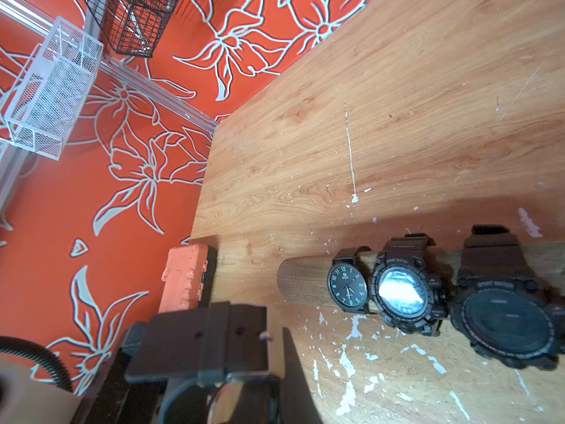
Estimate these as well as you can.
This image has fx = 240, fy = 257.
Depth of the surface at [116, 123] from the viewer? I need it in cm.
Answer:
Around 63.4 cm.
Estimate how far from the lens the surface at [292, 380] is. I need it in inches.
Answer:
The surface at [292, 380] sits about 2.8 in away.
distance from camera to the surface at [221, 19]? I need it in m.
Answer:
Depth: 0.546 m.
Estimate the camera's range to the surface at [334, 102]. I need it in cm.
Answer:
It's about 42.2 cm away.
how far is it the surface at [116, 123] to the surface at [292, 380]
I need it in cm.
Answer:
Somewhere around 77.8 cm.
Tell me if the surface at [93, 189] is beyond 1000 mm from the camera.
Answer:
nope
